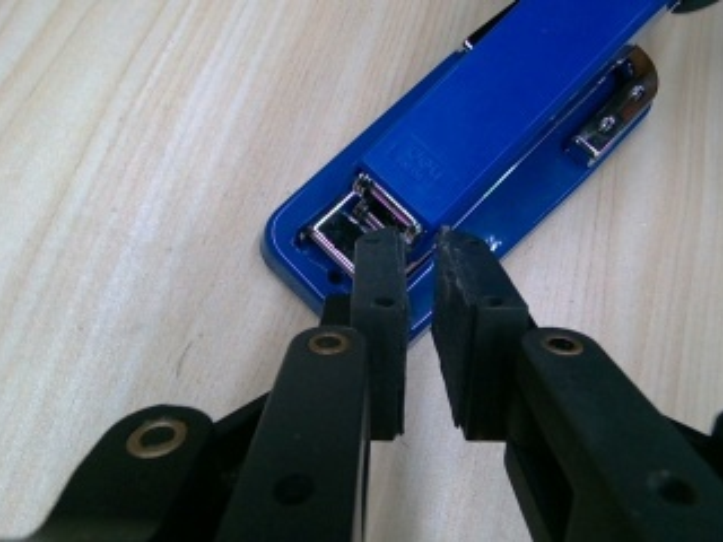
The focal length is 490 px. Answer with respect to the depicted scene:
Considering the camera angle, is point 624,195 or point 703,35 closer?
point 624,195

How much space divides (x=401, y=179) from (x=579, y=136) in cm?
7.1

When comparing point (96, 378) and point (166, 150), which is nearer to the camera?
point (96, 378)

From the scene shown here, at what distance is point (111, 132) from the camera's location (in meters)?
0.142

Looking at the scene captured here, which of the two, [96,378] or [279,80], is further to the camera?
[279,80]

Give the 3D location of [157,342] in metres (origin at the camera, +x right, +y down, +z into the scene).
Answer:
(-0.051, 0.018, 0.124)

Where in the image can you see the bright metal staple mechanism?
(362,222)

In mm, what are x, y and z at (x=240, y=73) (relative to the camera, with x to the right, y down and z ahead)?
(-37, -61, 152)

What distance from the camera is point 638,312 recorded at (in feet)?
0.460

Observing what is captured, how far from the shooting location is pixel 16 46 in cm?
14.8

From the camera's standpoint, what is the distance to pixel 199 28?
157mm

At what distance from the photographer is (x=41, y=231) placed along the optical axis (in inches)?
5.14

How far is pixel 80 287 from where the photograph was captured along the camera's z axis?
127mm

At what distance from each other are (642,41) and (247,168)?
0.152m

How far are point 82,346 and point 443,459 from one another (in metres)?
0.093

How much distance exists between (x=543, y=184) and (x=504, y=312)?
8.5cm

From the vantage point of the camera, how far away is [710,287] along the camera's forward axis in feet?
0.478

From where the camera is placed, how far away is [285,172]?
0.143 metres
